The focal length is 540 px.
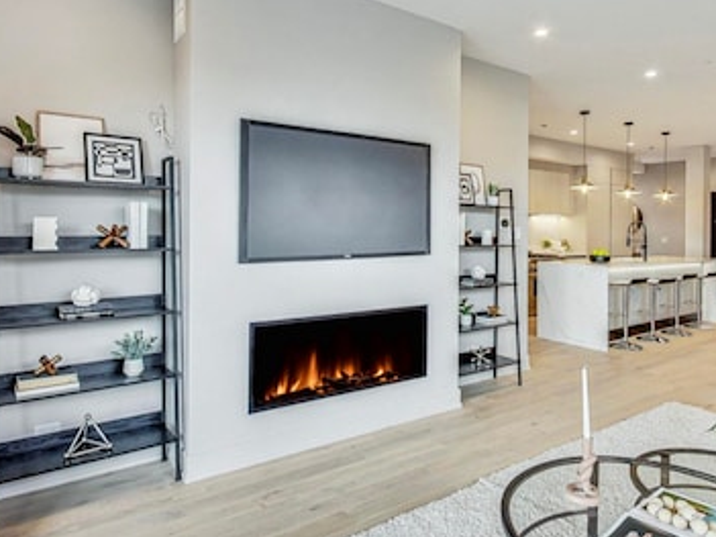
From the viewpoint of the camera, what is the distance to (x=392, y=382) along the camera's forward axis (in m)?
3.82

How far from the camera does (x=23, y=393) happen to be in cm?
279

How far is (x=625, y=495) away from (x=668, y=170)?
9608 mm

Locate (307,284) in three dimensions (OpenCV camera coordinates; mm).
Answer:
(-304, 90, 3414)

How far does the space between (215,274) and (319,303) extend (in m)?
0.69

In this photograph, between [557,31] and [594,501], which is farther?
[557,31]

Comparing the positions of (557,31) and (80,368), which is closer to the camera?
(80,368)

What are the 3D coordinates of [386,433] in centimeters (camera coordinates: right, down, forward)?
(21, 109, 370)

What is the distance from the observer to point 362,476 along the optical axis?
310 centimetres

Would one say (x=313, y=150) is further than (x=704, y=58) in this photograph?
No

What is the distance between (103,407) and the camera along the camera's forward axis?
325cm

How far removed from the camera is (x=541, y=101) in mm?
6110

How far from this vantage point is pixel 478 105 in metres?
4.86

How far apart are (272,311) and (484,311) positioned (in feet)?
7.78

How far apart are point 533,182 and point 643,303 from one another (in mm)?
2867

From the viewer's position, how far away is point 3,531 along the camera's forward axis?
2660 mm

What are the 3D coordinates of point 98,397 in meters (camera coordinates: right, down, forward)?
(-1.44, 0.71, 3.22)

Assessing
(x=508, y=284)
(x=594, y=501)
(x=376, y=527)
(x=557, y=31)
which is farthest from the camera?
(x=508, y=284)

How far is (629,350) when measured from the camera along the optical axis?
5918mm

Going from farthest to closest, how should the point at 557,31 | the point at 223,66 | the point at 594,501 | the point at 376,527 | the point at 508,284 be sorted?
the point at 508,284 > the point at 557,31 > the point at 223,66 > the point at 376,527 > the point at 594,501

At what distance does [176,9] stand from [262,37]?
0.52 meters

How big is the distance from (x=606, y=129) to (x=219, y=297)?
263 inches

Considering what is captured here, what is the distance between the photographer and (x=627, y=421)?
3.76 meters
